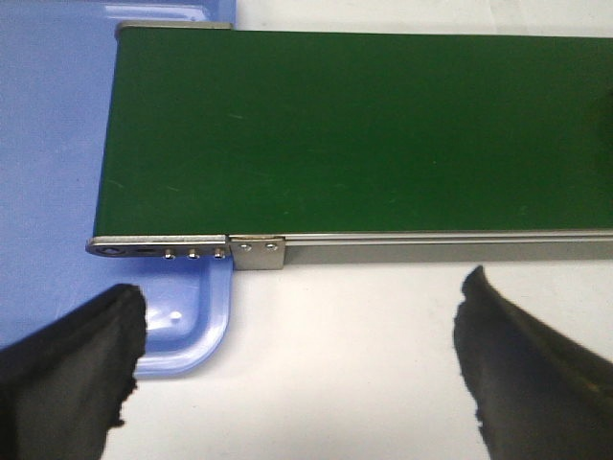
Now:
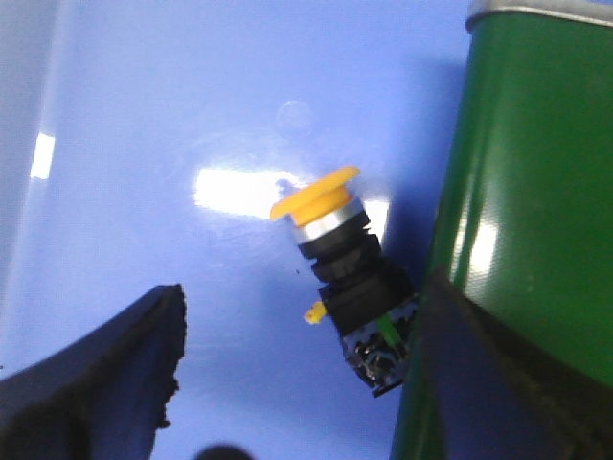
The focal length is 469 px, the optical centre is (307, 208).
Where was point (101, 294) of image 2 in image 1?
out of view
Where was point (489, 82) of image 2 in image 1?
[122, 56]
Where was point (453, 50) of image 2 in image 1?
hidden
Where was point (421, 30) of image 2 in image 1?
hidden
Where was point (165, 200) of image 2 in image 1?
out of view
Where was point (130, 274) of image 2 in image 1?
out of view
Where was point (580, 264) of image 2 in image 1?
[168, 114]
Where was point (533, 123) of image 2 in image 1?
[141, 66]
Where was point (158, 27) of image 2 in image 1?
out of view
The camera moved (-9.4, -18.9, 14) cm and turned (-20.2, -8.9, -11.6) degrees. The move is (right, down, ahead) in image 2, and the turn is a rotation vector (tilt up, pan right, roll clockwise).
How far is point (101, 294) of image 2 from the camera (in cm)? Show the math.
In image 1: out of view, so can't triangulate
Estimated depth ≈ 20.3 cm
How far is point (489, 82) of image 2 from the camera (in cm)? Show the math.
In image 1: (122, 56)
Lens distortion: small
Without the rotation = (122, 56) rotated by (20.2, 8.9, 11.6) degrees = (230, -182)
Disparity in y = -182 - 82 = -264 px
Pixels from centre = -182 - 208 = -390 px
Depth = (focal length × move down - pixels from centre × move ahead) / disparity = (469 × (-18.9) - (-390) × 14) / (-264) = (-8864.1 - (-5460)) / (-264) = -3404.1 / (-264) = 12.9 cm
